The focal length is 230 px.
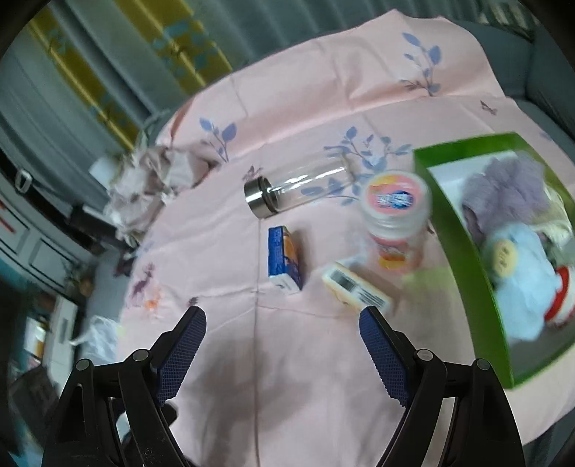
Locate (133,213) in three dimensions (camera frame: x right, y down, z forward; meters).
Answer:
(-0.423, -0.063, 0.525)

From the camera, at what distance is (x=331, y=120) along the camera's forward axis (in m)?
0.497

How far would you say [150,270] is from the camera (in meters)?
0.443

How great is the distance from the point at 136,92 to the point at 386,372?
117.5 centimetres

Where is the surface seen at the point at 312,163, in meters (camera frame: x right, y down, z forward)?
(0.044, -0.121, 0.379)

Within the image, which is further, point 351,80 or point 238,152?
point 238,152

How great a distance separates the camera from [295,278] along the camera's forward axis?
0.851 ft

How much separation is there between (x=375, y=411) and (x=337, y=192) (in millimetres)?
303

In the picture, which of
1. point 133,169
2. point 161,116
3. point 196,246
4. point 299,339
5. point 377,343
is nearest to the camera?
point 377,343

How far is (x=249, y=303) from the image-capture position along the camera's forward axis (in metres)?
0.295

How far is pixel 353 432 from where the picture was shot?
5.85 inches

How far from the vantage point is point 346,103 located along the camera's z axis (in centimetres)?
48.9

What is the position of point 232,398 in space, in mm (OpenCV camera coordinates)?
(-67, 200, 218)

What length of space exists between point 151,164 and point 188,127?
0.144 meters

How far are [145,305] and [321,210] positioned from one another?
39.0cm

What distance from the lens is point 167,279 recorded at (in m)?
0.401

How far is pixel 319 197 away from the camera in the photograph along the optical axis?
357mm

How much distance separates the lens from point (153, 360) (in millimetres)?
63

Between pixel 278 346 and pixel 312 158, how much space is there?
306 millimetres

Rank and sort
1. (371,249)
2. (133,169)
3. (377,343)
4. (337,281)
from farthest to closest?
(133,169), (371,249), (337,281), (377,343)

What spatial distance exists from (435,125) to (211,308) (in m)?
0.518

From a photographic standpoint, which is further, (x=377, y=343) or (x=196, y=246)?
(x=196, y=246)

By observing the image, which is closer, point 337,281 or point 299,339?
point 337,281
